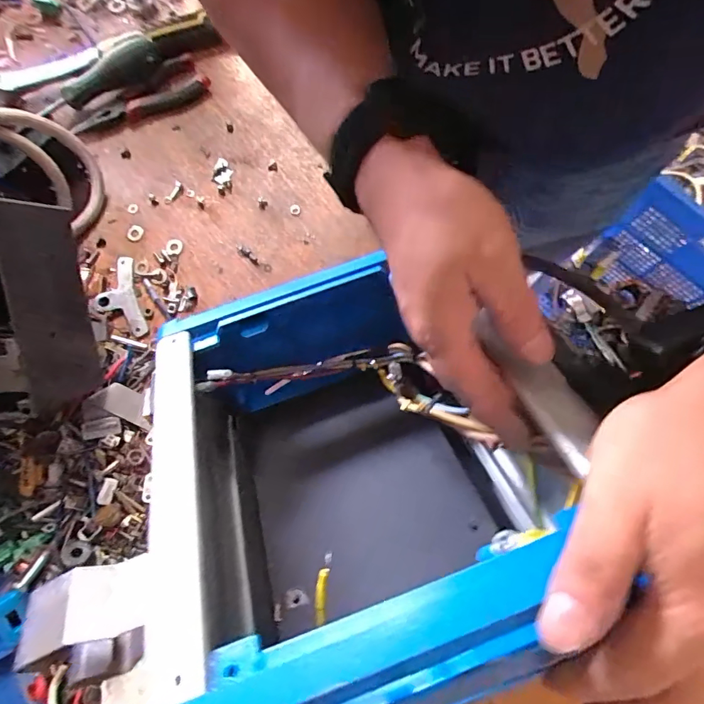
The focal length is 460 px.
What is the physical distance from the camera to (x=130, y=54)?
49.7 centimetres

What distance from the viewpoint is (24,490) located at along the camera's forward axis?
38.9cm

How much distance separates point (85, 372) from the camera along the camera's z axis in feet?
1.260

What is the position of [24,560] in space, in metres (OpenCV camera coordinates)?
(-0.261, 0.166, 0.366)

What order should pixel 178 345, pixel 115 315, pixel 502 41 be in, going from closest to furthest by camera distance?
pixel 502 41 → pixel 178 345 → pixel 115 315

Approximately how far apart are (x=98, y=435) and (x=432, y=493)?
288 millimetres

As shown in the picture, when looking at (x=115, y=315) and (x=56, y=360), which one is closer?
(x=56, y=360)

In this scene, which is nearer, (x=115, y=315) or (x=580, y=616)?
(x=580, y=616)

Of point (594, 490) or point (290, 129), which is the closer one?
point (594, 490)

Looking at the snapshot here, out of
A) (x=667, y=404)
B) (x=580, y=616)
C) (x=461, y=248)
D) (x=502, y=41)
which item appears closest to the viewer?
(x=580, y=616)

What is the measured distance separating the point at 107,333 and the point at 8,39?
0.367 meters

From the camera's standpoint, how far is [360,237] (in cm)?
47.2

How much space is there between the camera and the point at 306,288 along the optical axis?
13.44 inches

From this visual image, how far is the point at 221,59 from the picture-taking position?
0.515m

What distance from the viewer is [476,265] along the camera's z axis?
202mm

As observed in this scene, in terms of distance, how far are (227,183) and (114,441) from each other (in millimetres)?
277

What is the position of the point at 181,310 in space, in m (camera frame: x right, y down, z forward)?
(-0.166, -0.040, 0.448)

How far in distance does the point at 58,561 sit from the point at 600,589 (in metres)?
0.404

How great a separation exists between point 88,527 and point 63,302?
18.9 centimetres

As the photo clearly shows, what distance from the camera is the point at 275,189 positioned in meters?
0.484

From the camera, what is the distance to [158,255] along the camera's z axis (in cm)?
45.9

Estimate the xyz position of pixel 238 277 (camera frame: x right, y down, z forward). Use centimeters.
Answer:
(-11.4, -7.4, 46.1)

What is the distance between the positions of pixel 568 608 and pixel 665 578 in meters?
0.032
